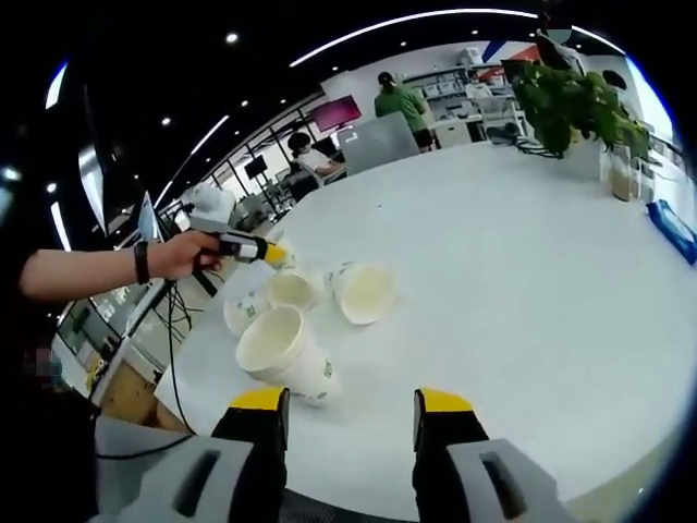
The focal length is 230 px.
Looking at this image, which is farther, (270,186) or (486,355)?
(270,186)

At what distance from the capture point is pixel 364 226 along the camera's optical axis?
1.698ft

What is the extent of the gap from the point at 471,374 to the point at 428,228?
0.286 meters

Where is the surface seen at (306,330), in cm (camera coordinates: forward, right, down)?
(18.9, -3.7, 4.5)

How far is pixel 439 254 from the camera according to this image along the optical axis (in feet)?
1.070

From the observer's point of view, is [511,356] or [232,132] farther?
[232,132]

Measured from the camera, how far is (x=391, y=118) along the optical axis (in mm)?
1106

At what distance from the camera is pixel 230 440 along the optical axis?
55mm

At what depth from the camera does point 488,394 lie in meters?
0.151

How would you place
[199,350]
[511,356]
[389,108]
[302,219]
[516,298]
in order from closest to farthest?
1. [511,356]
2. [516,298]
3. [199,350]
4. [302,219]
5. [389,108]

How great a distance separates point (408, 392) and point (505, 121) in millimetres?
2966

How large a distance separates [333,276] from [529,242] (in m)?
0.287

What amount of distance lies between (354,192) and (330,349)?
65.3 centimetres

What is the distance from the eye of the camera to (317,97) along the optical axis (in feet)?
12.681

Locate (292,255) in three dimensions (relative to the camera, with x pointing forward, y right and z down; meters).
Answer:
(0.405, -0.104, -0.041)

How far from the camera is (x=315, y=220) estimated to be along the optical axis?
711mm

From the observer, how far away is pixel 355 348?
26.0 cm
